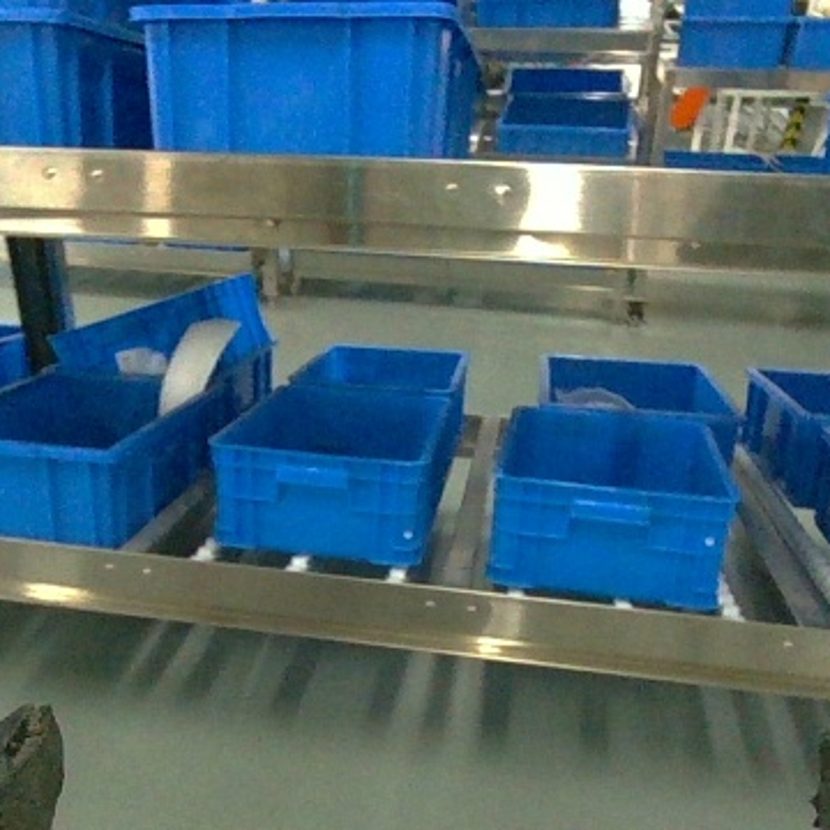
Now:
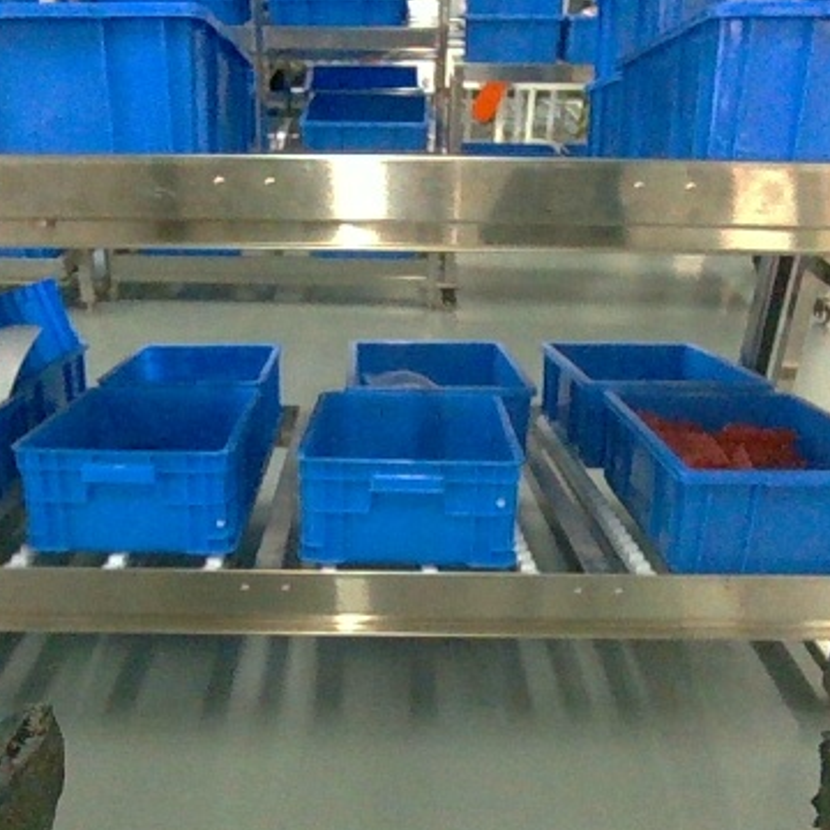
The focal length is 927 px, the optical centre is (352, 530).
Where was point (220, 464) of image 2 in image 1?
[413, 475]
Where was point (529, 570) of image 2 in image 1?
[732, 616]
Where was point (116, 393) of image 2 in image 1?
[306, 392]
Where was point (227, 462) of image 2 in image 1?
[420, 473]
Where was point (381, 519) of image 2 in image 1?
[577, 547]
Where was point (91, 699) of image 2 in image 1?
[254, 700]
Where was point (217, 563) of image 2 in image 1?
[400, 576]
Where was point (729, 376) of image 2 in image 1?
out of view
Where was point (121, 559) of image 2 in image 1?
[303, 561]
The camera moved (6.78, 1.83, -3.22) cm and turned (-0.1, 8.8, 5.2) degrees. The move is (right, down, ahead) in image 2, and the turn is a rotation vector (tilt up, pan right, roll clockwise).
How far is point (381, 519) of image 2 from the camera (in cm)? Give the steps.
In image 1: (577, 547)
Lens distortion: small
Without the rotation = (577, 547) rotated by (0.1, -8.8, -5.2) degrees = (431, 531)
Shift in x = 431 - 381 = 50 px
Pixels from centre = 431 - 352 = 79 px
Depth = (focal length · move right - pixels from centre · move ahead) / shift = (927 · 6.78 - 79 · (-3.22)) / 50 = (6285.06 - (-254.38)) / 50 = 6539.44 / 50 = 130.8 cm
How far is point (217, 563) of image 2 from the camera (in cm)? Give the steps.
In image 1: (400, 576)
Lens distortion: small
Without the rotation = (400, 576) rotated by (0.1, -8.8, -5.2) degrees = (261, 576)
Shift in x = 261 - 217 = 44 px
Pixels from centre = 261 - 352 = -91 px
Depth = (focal length · move right - pixels from centre · move ahead) / shift = (927 · 6.78 - (-91) · (-3.22)) / 44 = (6285.06 - 293.02) / 44 = 5992.04 / 44 = 136.2 cm
